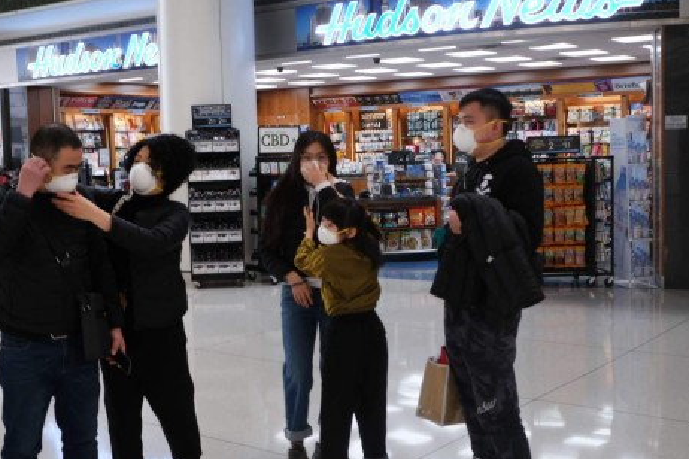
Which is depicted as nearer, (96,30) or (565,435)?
(565,435)

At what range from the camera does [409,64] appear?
1483 centimetres

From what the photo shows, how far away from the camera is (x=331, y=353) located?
3369 millimetres

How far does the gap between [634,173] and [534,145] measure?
113cm

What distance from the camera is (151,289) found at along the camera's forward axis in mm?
3278

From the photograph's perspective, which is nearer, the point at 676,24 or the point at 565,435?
the point at 565,435

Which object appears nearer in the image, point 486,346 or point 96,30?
point 486,346

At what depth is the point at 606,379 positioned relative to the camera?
5.45m

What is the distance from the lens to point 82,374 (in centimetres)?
309

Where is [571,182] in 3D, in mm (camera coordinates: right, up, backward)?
(2402, 496, -9263)

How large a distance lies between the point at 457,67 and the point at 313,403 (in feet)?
37.3

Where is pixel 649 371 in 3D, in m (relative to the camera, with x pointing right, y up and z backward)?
(1.96, -0.91, -5.60)

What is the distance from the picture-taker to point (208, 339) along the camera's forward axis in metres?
6.96

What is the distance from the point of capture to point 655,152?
8.99 m

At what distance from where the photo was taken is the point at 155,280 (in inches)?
130

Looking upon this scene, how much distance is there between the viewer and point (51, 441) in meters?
4.45

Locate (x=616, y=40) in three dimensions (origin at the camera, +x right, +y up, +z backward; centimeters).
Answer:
(364, 252, -1176)

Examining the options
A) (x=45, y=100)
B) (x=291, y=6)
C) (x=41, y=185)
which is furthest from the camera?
(x=45, y=100)

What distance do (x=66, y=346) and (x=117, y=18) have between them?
10.3 m

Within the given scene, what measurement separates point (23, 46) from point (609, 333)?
1059 cm

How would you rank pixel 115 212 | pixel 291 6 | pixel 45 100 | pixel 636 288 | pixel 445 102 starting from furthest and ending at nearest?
pixel 445 102 → pixel 45 100 → pixel 291 6 → pixel 636 288 → pixel 115 212

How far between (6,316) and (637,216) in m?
7.39

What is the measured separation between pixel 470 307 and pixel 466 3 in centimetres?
701
